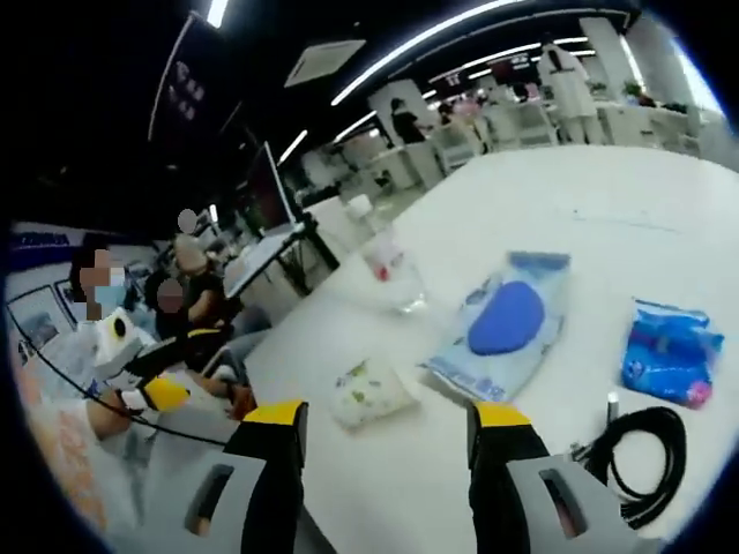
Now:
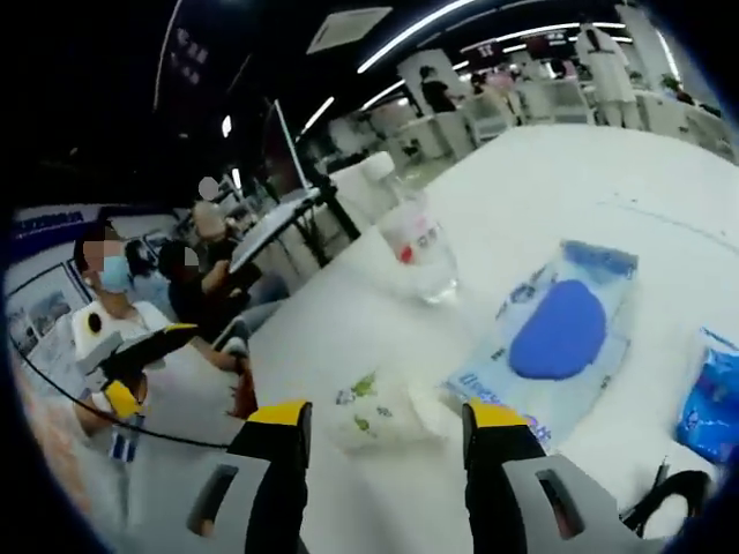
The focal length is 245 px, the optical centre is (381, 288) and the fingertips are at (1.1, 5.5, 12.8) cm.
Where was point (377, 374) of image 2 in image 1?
[367, 358]
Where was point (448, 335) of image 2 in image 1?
[419, 333]
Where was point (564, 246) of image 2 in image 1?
[509, 256]
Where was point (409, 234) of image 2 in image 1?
[384, 257]
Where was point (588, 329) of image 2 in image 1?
[529, 314]
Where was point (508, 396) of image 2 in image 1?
[469, 369]
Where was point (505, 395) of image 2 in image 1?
[466, 368]
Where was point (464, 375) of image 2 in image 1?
[433, 357]
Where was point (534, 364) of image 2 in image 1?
[487, 344]
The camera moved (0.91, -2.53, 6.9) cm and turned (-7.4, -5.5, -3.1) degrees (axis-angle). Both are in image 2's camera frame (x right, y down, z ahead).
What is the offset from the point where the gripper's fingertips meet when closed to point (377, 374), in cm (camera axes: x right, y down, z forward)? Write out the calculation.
Match in image 1: (367, 358)
Lens distortion: small
Without the rotation = (367, 358) rotated by (7.4, 5.5, 3.1) degrees = (388, 325)
Parallax in y = 325 - 374 = -49 px
Pixels from centre = 325 - 288 = 37 px
Depth = (focal length * move down - pixels from centre * move ahead) / parallax = (245 * (-2.53) - 37 * 6.9) / (-49) = (-619.85 - 255.3) / (-49) = -875.15 / (-49) = 17.9 cm
Right of the camera ~ -0.3 cm
Down from the camera ~ 6.6 cm
From the fingertips = (right, down, depth) - fingertips = (-0.3, 6.6, 17.9) - (1.1, 5.5, 12.8) = (-1.4, 1.1, 5.1) cm
Is that point where the fingertips would close? no
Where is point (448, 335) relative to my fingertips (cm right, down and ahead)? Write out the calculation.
Match in image 1: (419, 333)
Lens distortion: small
Without the rotation = (419, 333) rotated by (7.4, 5.5, 3.1) degrees = (441, 304)
Parallax in y = 304 - 335 = -31 px
Pixels from centre = 304 - 288 = 16 px
Depth = (focal length * move down - pixels from centre * move ahead) / parallax = (245 * (-2.53) - 16 * 6.9) / (-31) = (-619.85 - 110.4) / (-31) = -730.25 / (-31) = 23.6 cm
Right of the camera ~ 6.7 cm
Down from the camera ~ 4.7 cm
From the fingertips = (right, down, depth) - fingertips = (6.7, 4.7, 23.6) - (1.1, 5.5, 12.8) = (5.6, -0.8, 10.8) cm
Is that point where the fingertips would close? no
